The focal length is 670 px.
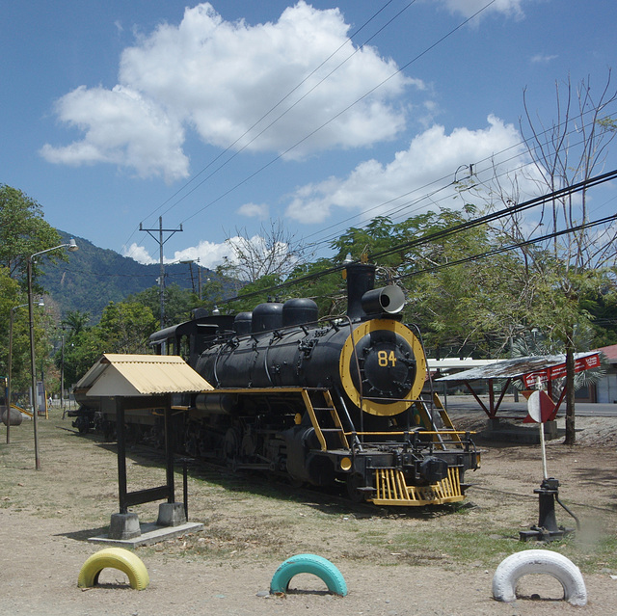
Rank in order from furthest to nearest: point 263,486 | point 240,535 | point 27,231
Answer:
1. point 27,231
2. point 263,486
3. point 240,535

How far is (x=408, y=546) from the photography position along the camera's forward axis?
8023 mm

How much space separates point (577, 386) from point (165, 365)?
2046cm

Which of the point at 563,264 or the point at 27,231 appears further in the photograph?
the point at 27,231

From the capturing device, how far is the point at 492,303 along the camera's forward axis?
19.6m

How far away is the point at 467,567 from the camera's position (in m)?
7.02

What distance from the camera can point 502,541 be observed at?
8164 millimetres

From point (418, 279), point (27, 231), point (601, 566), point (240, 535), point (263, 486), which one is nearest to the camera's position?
point (601, 566)

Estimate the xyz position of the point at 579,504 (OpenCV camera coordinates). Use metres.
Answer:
(4.36, 3.16, 10.77)

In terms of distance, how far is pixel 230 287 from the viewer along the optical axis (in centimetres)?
3697

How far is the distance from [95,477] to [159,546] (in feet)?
22.4

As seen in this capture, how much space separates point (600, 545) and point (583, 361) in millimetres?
13662

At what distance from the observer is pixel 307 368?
11.7m

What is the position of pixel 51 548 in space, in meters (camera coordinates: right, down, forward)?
(-3.12, 2.92, 8.16)

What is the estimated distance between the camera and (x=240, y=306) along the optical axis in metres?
27.8

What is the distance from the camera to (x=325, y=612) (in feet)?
18.3

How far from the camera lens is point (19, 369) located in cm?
4028

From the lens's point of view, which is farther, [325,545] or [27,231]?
[27,231]

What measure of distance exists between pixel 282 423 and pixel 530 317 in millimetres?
8528

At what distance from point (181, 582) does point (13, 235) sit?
1393 inches

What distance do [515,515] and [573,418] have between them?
406 inches

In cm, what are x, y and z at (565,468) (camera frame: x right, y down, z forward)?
(587, 366, 1533)

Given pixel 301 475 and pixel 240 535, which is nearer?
pixel 240 535
